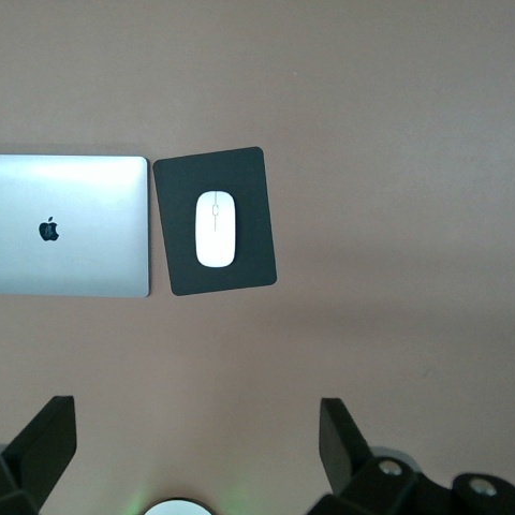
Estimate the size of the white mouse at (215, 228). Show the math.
Real span ~ 11.2 cm
Opposite edges: (215, 191), (215, 267)
Span in the image = 267 - 191 = 76 px
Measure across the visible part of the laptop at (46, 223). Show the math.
Real span ~ 21.0 cm
Opposite edges: (45, 294), (47, 156)
Span in the image = sqrt((47 - 45)**2 + (294 - 156)**2) = 138 px
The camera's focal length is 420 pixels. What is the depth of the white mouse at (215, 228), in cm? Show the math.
Distance from the camera = focal length * real span / span in the image = 420 * 11.2 / 76 = 61.9 cm
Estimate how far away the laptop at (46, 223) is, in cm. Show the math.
Distance from the camera = focal length * real span / span in the image = 420 * 21.0 / 138 = 63.9 cm
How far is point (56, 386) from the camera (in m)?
0.681
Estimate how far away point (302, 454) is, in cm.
69.5
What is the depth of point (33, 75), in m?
0.599
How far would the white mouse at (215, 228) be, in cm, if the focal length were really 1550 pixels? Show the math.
Distance from the camera = focal length * real span / span in the image = 1550 * 11.2 / 76 = 228.4 cm
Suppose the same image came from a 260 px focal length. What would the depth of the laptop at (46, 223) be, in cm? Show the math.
Distance from the camera = focal length * real span / span in the image = 260 * 21.0 / 138 = 39.6 cm
